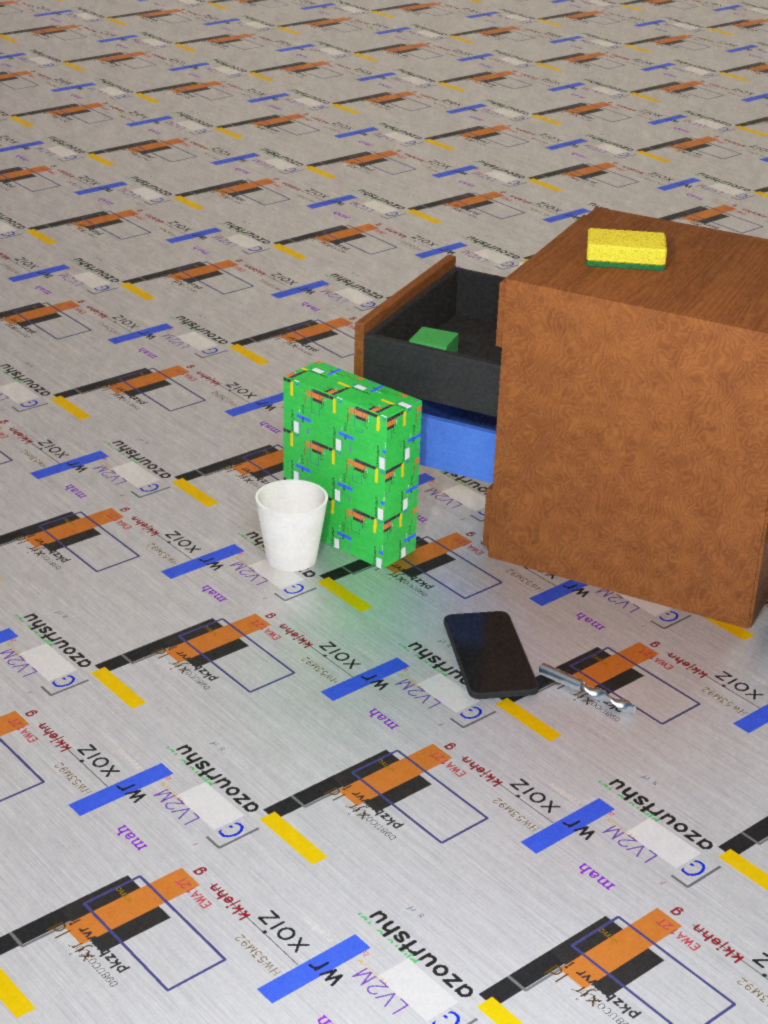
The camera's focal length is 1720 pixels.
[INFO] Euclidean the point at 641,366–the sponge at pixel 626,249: 15 centimeters
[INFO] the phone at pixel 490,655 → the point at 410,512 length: 24 centimeters
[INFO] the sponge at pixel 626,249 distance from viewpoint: 191 centimeters
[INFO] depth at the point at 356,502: 201 centimeters
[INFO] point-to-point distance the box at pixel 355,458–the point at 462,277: 35 centimeters
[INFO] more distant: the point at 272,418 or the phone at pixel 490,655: the point at 272,418
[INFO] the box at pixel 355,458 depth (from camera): 199 centimeters
